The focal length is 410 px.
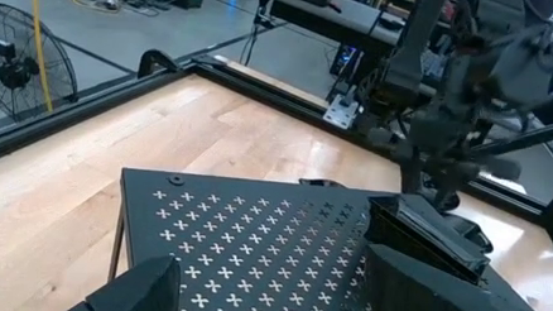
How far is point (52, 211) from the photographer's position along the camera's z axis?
15.04 inches

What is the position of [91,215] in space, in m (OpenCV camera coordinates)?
(-0.190, 0.061, 0.398)

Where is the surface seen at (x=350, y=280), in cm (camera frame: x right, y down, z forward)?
(3.9, 6.7, 22.0)

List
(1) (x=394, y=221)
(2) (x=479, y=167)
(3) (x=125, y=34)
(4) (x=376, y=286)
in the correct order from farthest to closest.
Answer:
(3) (x=125, y=34), (2) (x=479, y=167), (1) (x=394, y=221), (4) (x=376, y=286)

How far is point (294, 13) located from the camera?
4.069 ft

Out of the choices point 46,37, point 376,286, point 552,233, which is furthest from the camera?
point 46,37

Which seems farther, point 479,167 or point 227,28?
point 227,28

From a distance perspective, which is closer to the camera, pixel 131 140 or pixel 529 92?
pixel 529 92

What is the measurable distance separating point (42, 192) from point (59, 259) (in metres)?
0.10

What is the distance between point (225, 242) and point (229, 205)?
0.108 feet

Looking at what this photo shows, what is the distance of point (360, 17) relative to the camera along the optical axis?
122.9 centimetres

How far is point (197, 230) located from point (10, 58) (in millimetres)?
1800

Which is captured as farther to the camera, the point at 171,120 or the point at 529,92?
the point at 171,120

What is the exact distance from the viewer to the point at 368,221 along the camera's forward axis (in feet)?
0.91

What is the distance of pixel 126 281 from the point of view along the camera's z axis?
80 mm

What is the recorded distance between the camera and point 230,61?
96.4cm

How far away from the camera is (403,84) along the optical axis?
0.73m

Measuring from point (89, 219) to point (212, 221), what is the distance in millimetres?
233

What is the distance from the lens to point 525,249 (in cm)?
67.3

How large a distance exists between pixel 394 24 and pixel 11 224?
109.5cm

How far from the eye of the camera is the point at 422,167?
548 millimetres

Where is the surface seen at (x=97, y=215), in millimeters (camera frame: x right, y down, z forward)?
(-185, 62, 401)

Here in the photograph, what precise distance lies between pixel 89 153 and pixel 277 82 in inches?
20.96
